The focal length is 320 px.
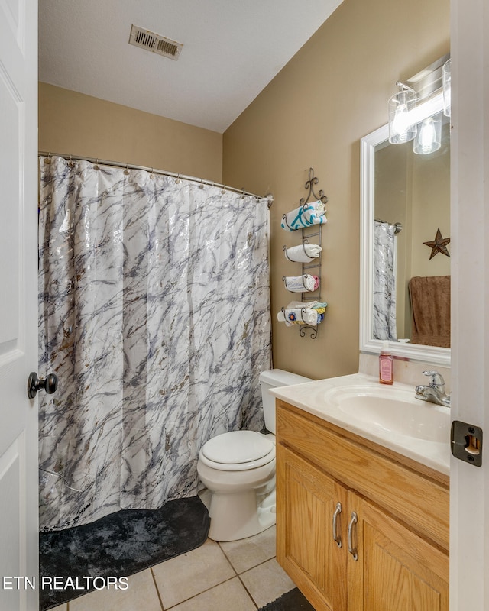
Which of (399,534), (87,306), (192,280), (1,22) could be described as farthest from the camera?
(192,280)

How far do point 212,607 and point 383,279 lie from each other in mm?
1513

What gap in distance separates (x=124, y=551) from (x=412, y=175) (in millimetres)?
2129

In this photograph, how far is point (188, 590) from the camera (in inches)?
52.3

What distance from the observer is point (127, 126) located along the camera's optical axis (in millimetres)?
2461

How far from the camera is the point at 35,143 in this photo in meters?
0.92

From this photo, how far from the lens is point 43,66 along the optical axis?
207 cm

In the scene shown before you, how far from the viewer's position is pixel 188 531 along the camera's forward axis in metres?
1.65

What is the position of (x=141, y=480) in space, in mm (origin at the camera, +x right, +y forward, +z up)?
(-573, 1802, -973)

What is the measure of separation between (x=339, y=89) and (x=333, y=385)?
1.49 m

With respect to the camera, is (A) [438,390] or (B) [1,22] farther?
(A) [438,390]

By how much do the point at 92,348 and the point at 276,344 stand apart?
1158 millimetres

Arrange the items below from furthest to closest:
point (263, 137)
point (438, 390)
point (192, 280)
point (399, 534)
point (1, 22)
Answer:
point (263, 137) > point (192, 280) > point (438, 390) > point (399, 534) > point (1, 22)

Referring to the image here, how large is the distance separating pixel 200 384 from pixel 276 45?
2098mm

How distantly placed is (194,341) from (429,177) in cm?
145

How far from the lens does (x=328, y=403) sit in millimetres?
1150

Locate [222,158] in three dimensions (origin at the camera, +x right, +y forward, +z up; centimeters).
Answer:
(-20, 290, 132)

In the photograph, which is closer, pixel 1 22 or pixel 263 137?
pixel 1 22

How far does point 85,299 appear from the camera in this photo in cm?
166

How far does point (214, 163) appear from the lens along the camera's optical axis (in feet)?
9.37

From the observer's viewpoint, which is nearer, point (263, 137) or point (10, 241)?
point (10, 241)

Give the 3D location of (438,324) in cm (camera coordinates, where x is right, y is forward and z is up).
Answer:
(76, 126, -7)

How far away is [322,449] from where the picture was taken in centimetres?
109
